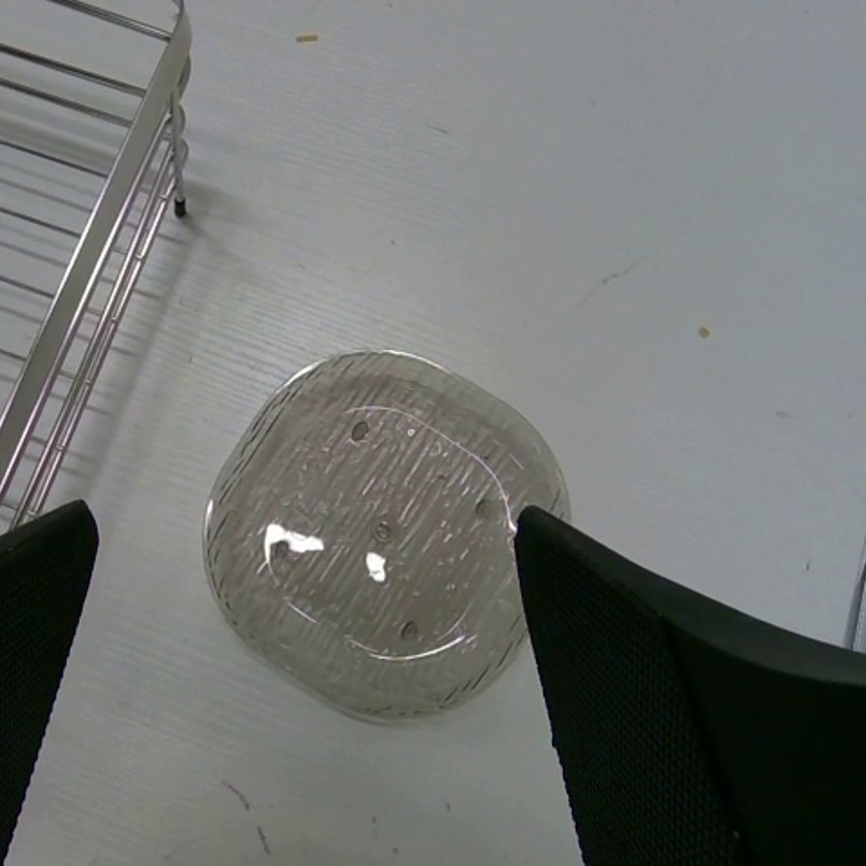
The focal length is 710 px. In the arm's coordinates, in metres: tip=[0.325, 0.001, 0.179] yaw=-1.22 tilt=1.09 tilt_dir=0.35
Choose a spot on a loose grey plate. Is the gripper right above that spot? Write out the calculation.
Loose grey plate: pixel (385, 533)
Spot straight below the gripper: (318, 556)
Error right in the image ~ 0.029 m
Error up in the image ~ 0.011 m
Image right, in the arm's axes = (cos(yaw), sin(yaw)) = (cos(-1.22), sin(-1.22)) = (0.344, -0.939)
Image up, in the arm's axes = (-sin(yaw), cos(yaw)) = (0.939, 0.344)
Move = error right * image right + error up * image up = 0.029 * (0.344, -0.939) + 0.011 * (0.939, 0.344) = (0.020, -0.023) m
New position = tip + move = (0.325, 0.001) + (0.020, -0.023) = (0.345, -0.022) m
Length of the move = sqrt(0.020**2 + (-0.023)**2) = 0.030 m
Lined up (within 0.02 m)? 0.030 >= 0.02, so no
